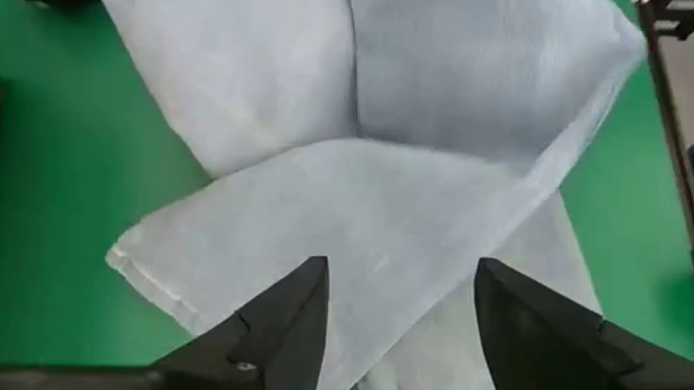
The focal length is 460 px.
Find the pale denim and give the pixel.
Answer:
(385, 152)

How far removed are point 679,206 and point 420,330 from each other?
0.28m

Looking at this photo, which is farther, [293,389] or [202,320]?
[202,320]

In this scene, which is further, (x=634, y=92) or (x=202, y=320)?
(x=634, y=92)

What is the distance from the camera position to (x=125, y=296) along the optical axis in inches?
14.35

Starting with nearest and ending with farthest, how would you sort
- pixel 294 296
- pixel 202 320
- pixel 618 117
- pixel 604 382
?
pixel 604 382
pixel 294 296
pixel 202 320
pixel 618 117

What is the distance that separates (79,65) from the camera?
420 mm

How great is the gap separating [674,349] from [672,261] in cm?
7.7

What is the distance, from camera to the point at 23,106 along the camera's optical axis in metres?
0.41

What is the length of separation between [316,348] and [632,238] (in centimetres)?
41.9

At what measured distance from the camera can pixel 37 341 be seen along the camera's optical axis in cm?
35.1

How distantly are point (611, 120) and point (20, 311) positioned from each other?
0.55 m

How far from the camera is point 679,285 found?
0.40 metres

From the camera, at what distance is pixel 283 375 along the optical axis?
0.07 m

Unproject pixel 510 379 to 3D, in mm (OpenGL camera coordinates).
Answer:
(30, -34, -84)

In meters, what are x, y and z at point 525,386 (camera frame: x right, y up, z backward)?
(0.031, -0.033, -0.078)

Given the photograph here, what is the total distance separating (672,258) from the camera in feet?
1.34

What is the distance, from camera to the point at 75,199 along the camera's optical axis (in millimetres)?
384
